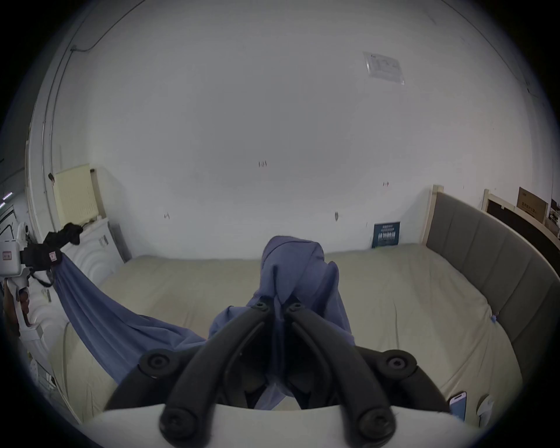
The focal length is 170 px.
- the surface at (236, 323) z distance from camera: 7.3 cm
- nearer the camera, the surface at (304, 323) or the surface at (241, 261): the surface at (304, 323)
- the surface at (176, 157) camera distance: 72.6 cm
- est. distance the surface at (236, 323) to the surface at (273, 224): 76.5 cm
